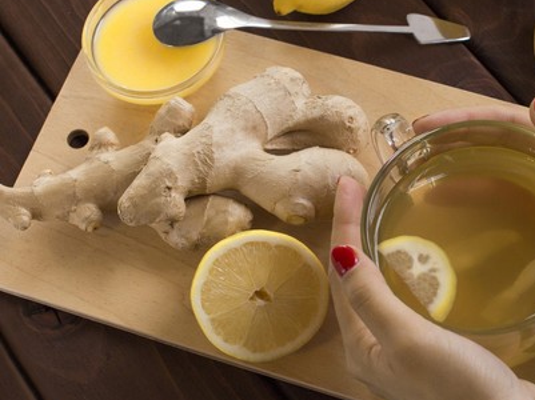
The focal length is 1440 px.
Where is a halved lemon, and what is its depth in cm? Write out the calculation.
Location: (259, 295)
Edge pixels: (191, 303), (327, 287)
Size in the image = sqrt((327 - 191)**2 + (303 - 287)**2) = 137 px
True size ~ 6.1 cm
Distance = focal length * true size / size in the image = 1440 * 6.1 / 137 = 64.1 cm
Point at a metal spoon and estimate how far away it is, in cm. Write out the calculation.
Location: (223, 19)
Edge pixels: (154, 19), (468, 32)
Size in the image = sqrt((468 - 154)**2 + (32 - 19)**2) = 314 px
True size ~ 15.2 cm
Distance = focal length * true size / size in the image = 1440 * 15.2 / 314 = 69.7 cm
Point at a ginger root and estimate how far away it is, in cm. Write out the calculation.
Location: (256, 152)
Edge pixels: (120, 198), (366, 120)
Size in the image = sqrt((366 - 120)**2 + (198 - 120)**2) = 258 px
True size ~ 11.7 cm
Distance = focal length * true size / size in the image = 1440 * 11.7 / 258 = 65.3 cm
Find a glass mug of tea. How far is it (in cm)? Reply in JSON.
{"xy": [482, 230], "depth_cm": 61.0}
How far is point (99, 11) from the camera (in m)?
0.70
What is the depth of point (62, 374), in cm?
67.0
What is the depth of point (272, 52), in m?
0.70
